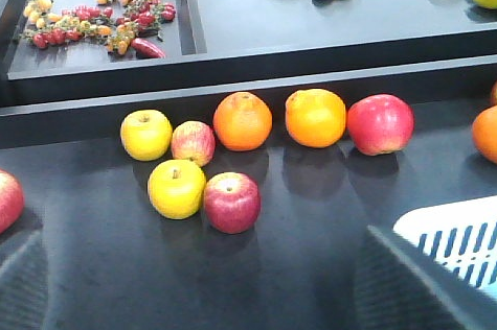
Input: Hey, can you tell me if the orange at 242,118 is wider than 0.06 meters? (Y/N)
Output: Y
Input: Measured against the basket at 491,239, does the orange at 242,118 sit left or right in the frame?
Output: Left
Input: To reach the orange at 242,118 in this image, which way should the basket at 491,239 go vertically?
Output: Up
